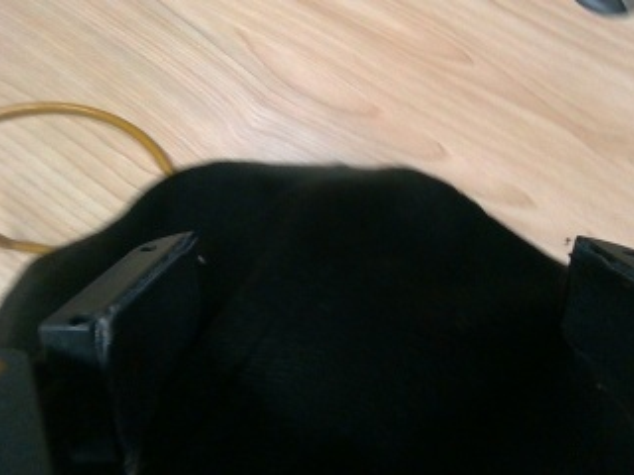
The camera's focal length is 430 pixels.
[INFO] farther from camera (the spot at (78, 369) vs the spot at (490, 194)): The spot at (490, 194)
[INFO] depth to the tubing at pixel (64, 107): 23.6 centimetres
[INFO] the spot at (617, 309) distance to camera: 7.8 centimetres
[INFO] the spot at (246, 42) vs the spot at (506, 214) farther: The spot at (246, 42)
